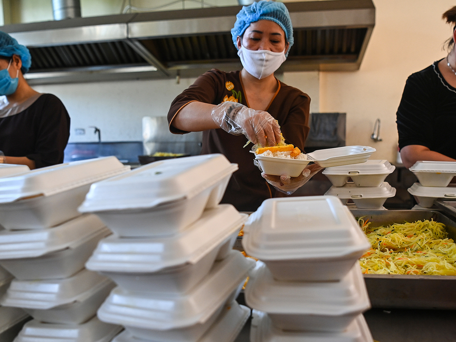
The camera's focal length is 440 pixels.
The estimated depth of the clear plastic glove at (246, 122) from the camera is 112 centimeters.
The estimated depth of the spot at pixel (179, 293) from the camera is 58 centimeters.
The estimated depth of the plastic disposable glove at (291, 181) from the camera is 120 centimeters.
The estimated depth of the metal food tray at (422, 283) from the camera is 75 centimeters.
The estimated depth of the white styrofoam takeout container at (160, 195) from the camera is 55 centimeters.
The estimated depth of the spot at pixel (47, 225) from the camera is 65 centimeters.
